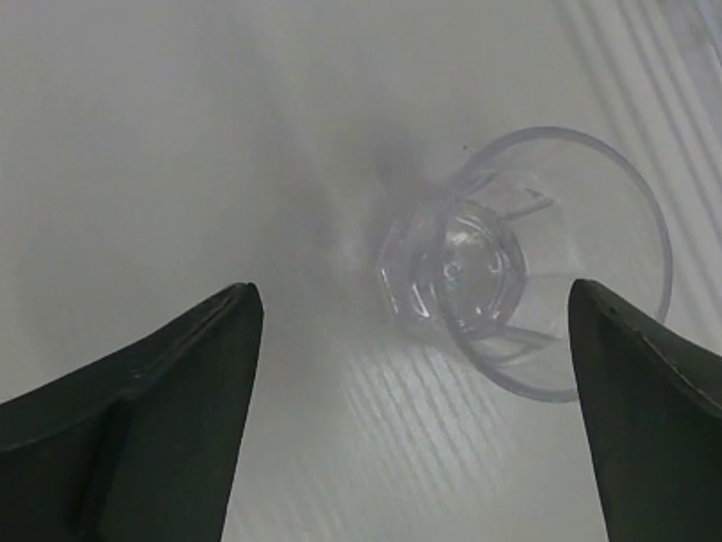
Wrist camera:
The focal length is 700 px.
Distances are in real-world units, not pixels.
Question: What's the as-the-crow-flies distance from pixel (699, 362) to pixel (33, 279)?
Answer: Around 16.9 centimeters.

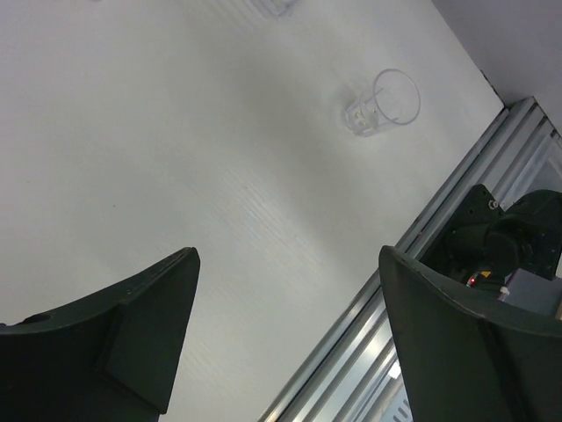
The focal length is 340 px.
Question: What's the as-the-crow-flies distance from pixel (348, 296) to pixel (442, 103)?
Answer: Around 31.3 centimeters.

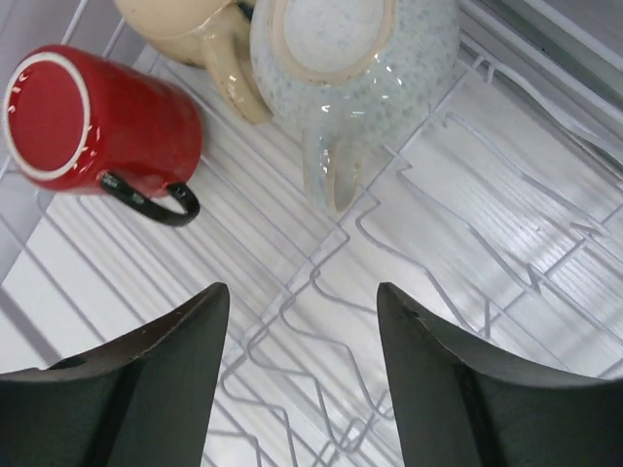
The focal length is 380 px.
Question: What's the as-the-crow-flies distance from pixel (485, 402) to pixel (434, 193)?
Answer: Around 20.8 centimeters.

